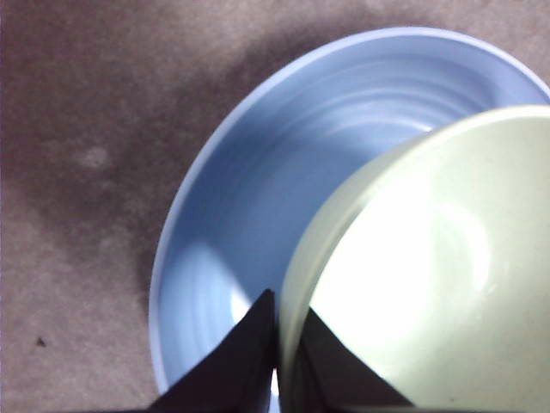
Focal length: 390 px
What's the camera depth reading for the bowl at <430, 275>?

16.9cm

What distance is the plate at <258, 189> from the camera at?

15.2cm

Please give distance of the bowl at <430, 275> from the plate at <258, 189>.

8.4cm

